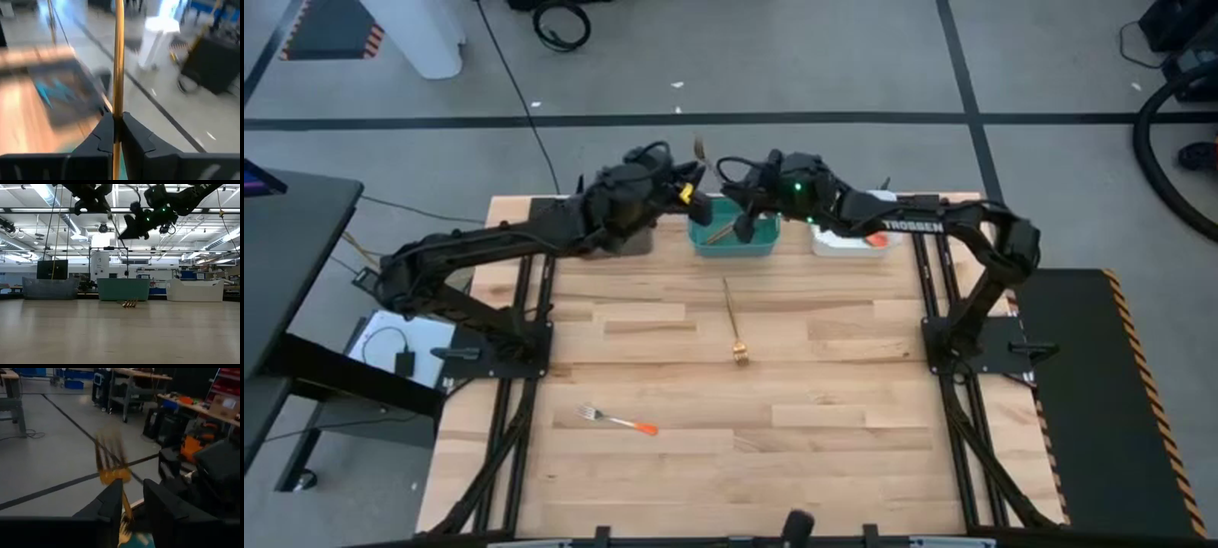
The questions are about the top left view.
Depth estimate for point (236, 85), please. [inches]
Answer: ~91.8 in
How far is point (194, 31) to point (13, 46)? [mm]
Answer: ~3884 mm
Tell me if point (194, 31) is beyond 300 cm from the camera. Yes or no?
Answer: yes
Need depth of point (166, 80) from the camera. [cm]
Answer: ~217.9 cm
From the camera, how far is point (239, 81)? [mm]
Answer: ~2401 mm
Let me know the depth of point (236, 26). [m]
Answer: ~3.580 m
